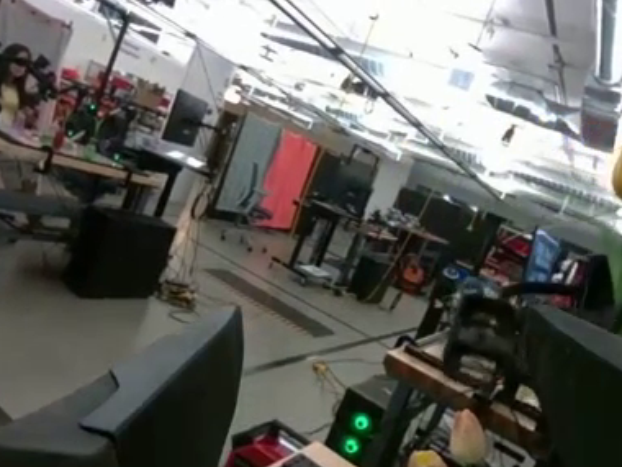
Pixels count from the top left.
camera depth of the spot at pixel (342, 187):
5.47 m
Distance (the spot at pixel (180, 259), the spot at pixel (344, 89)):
2.36 m
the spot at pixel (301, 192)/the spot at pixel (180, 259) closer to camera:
the spot at pixel (180, 259)
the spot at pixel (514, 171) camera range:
4.98 m
